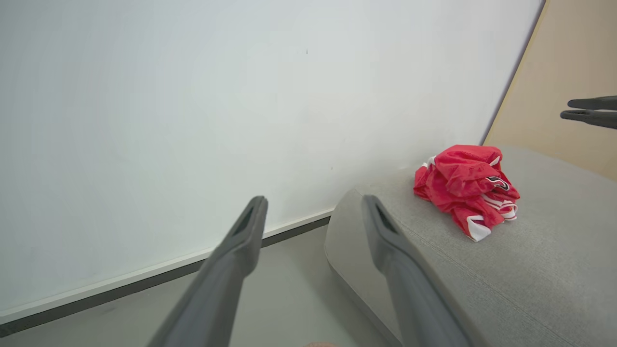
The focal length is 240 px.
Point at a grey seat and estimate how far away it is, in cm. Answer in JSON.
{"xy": [530, 280], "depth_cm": 34.5}
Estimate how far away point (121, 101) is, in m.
0.419
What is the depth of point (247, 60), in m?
0.513
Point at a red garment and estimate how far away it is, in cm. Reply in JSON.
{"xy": [463, 183], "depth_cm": 39.7}
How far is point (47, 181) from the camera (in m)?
0.404
